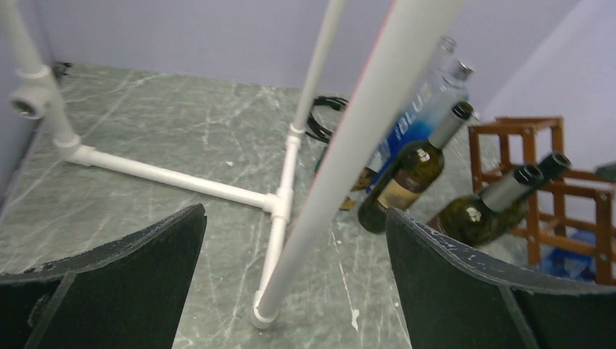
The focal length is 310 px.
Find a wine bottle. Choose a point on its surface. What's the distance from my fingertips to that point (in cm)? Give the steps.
Where the fingertips would meet: at (294, 213), depth ≈ 14.9 cm
Wine bottle: at (415, 167), depth ≈ 47.2 cm
Ahead = object depth - fingertip depth = 47.2 - 14.9 = 32.3 cm
Right of the fingertips ≈ 17.0 cm
Down from the fingertips ≈ -3.1 cm
Total distance = sqrt(ahead^2 + right^2 + down^2) = sqrt(32.3^2 + 17.0^2 + (-3.1)^2) = 36.6 cm
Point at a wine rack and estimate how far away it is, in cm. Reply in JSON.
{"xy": [546, 225], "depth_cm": 63.8}
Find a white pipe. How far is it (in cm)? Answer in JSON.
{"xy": [418, 19], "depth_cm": 12.4}
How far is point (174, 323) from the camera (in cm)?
11.7
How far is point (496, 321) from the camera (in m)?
0.065
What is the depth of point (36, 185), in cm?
48.7
